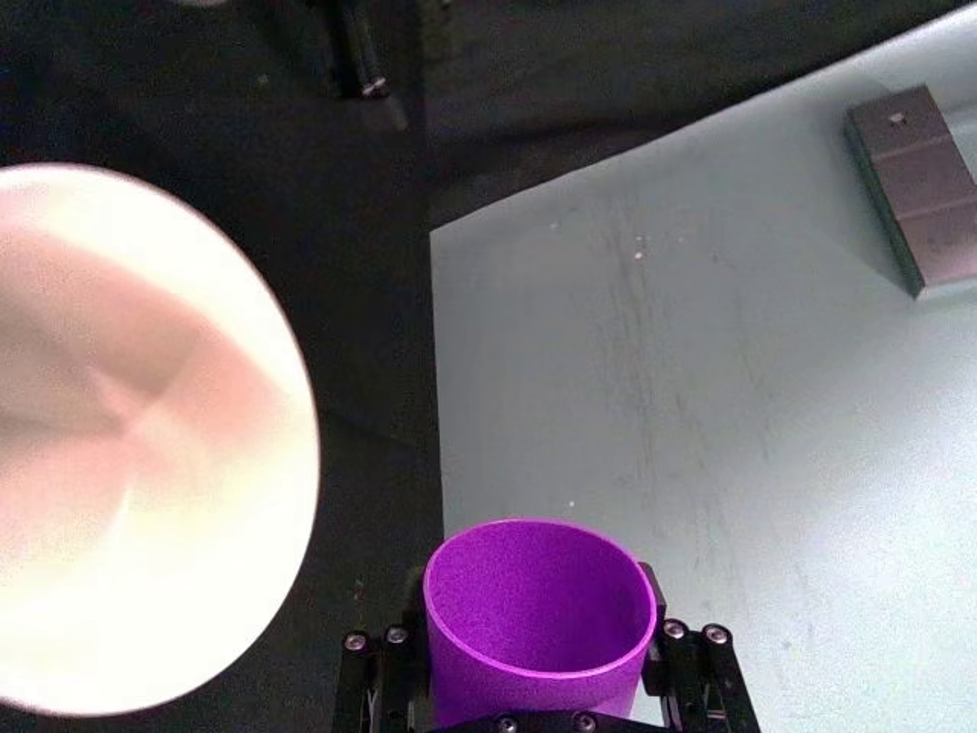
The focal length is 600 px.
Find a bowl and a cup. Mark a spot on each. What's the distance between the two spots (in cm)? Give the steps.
Bowl: at (139, 443), depth ≈ 21.8 cm
Cup: at (535, 619), depth ≈ 16.0 cm
Gap in the image plane ≈ 14.5 cm
Depth gap = 21.8 − 16.0 = 5.8 cm
Distance = √(gap in the image plane² + depth gap²) = √(14.5² + 5.8²) = 15.6 cm
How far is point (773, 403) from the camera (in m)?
0.708
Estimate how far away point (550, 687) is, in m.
0.112
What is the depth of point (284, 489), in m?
0.212
